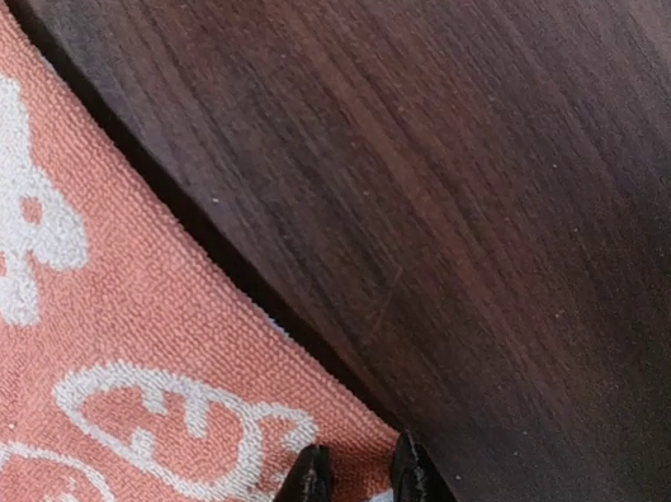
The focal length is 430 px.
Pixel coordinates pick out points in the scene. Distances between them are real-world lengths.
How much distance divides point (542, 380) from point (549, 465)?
0.029 meters

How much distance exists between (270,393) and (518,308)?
0.060m

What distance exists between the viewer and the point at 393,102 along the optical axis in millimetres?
89

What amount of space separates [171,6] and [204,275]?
0.063 meters

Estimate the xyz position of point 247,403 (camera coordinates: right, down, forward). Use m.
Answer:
(-0.020, 0.034, 0.091)

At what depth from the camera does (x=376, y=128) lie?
9.0 centimetres

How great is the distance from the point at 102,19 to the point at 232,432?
104 mm

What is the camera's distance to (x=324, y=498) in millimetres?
82

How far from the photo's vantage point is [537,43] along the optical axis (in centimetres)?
8.9

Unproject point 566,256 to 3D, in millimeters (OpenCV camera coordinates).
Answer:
(56, 2, 95)

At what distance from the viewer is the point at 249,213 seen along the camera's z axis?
0.298ft

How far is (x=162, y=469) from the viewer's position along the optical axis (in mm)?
93

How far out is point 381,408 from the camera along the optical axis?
0.097 m

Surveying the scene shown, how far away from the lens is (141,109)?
87 mm

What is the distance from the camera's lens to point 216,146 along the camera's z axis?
89mm

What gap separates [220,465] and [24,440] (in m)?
0.060

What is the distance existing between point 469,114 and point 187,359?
8.4cm

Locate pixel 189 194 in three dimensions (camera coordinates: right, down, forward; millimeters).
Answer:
(-32, -12, 90)
